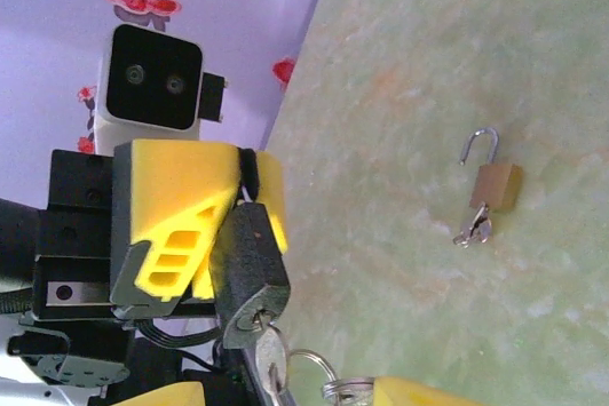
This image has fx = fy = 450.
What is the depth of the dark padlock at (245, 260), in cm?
12.3
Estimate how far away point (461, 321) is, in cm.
24.3
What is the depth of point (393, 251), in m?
0.31
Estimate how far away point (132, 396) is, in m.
0.40
